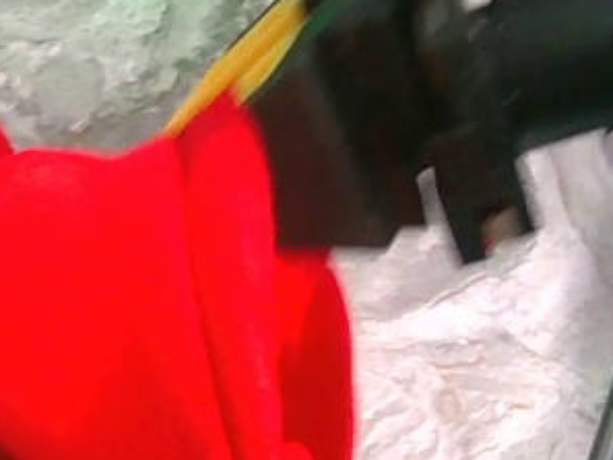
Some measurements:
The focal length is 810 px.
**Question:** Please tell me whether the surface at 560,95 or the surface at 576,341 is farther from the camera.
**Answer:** surface at 576,341

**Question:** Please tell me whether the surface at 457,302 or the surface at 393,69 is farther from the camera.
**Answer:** surface at 457,302

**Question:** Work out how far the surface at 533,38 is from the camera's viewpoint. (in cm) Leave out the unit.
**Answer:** 19.0

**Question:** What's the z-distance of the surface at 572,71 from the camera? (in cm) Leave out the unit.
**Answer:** 19.1

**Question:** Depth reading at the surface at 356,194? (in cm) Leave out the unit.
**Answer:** 20.5

